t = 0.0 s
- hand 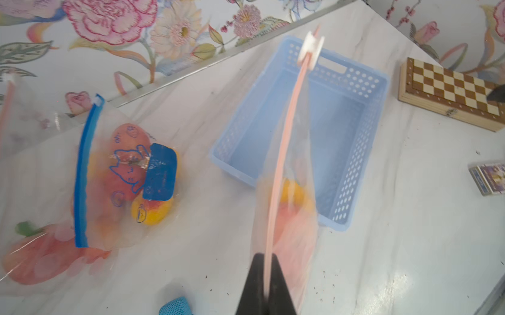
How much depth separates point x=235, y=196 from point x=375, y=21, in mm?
197mm.
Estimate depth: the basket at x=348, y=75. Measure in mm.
447mm.
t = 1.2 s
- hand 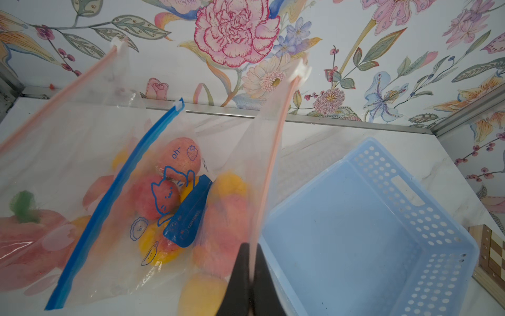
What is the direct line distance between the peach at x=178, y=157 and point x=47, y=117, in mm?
124mm.
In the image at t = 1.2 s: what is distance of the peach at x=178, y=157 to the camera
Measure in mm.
243mm.
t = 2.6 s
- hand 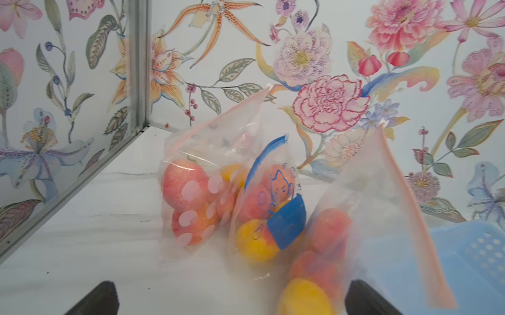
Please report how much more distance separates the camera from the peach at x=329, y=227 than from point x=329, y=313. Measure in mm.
56mm.
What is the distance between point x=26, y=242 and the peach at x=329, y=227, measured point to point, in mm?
395mm.
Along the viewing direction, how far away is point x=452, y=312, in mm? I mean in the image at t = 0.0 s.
330mm.
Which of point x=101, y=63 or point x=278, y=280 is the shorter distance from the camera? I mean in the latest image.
Point x=278, y=280.
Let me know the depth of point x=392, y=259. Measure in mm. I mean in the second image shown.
346mm.
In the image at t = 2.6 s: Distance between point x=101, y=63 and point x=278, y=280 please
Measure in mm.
483mm.
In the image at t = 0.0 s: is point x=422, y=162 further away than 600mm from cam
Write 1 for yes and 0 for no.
0
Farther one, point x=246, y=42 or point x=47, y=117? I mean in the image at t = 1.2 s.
Point x=246, y=42.
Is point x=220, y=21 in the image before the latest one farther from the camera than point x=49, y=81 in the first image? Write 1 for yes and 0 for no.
0
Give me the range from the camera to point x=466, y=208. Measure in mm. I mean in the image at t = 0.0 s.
392mm.
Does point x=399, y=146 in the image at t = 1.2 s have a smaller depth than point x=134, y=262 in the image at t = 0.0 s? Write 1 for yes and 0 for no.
0
